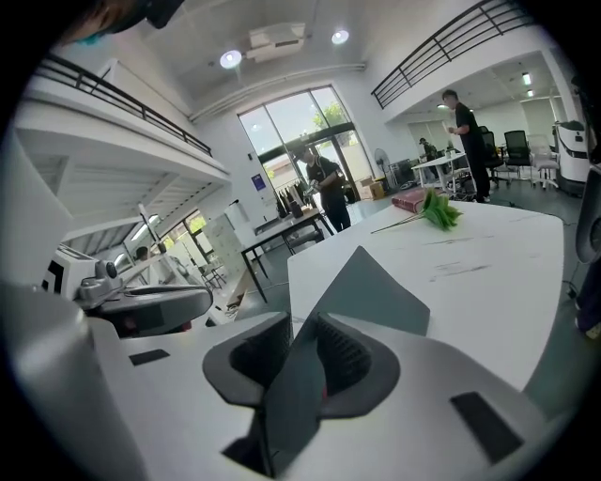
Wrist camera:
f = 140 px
Distance of the spot at <234, 149> from the lens?
(A) 201.0 inches
(B) 140.6 inches
Answer:
B
depth of the spot at <218, 155>
(A) 139.1 inches
(B) 75.6 inches
(C) 256.1 inches
(D) 471.4 inches
Answer:
A
What's the distance to the spot at <327, 265> from the camera position?
(A) 12.5 inches
(B) 18.1 inches
(C) 26.2 inches
(D) 8.6 inches
Answer:
B
Give me the range from the camera to the spot at <390, 242>.
(A) 33.3 inches
(B) 15.6 inches
Answer:
B
Estimate depth: the spot at <429, 267>.
(A) 16.5 inches
(B) 9.5 inches
Answer:
B
Which of the spot at <349, 151> or the spot at <311, 299> is the shorter distance from the camera?
(A) the spot at <349, 151>
(B) the spot at <311, 299>
Answer:
B
Estimate the true distance between the spot at <390, 242> and the spot at <234, 149>.
(A) 189.8 inches
(B) 95.2 inches
(C) 378.3 inches
(D) 47.8 inches
Answer:
A
If you measured straight from the spot at <311, 299> to the spot at <327, 265> with a ruler, what would you get?
(A) 5.8 inches
(B) 1.4 inches
(C) 2.9 inches
Answer:
A
